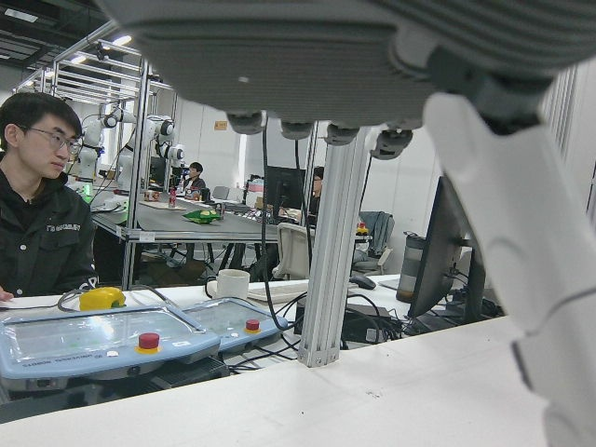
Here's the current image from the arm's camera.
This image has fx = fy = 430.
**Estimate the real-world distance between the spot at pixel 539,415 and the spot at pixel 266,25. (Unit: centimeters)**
70.0cm

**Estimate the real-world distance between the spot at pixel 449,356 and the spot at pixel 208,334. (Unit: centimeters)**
43.9cm

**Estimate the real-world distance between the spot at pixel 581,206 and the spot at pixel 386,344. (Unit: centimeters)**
76.7cm

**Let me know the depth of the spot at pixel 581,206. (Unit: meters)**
0.086m

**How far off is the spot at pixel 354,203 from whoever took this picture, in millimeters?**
664mm

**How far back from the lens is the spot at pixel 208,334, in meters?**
0.695m

